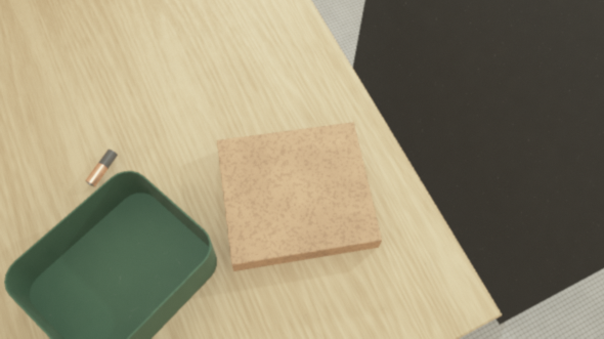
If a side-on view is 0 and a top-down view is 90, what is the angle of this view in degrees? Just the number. 65
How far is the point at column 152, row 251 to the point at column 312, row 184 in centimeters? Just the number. 21.0
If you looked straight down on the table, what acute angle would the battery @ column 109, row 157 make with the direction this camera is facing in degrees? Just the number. 22
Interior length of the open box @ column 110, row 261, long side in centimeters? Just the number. 18.0
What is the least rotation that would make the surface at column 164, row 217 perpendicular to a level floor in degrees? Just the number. 89
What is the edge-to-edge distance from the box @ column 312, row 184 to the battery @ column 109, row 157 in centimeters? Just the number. 12.8
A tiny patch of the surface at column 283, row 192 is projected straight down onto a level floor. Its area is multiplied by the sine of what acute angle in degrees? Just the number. 90
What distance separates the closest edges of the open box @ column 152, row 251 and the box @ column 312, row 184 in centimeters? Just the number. 1.8
